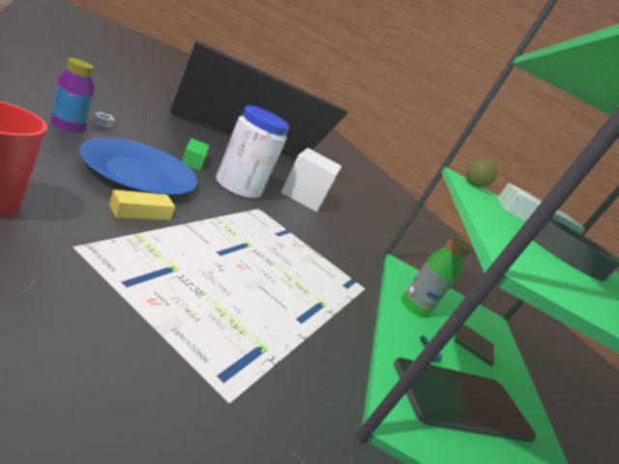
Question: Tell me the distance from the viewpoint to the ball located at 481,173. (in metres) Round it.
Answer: 0.54

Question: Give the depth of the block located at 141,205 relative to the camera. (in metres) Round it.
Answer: 0.44

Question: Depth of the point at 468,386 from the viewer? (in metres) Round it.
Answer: 0.44

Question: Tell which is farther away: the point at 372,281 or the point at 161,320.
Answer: point at 372,281

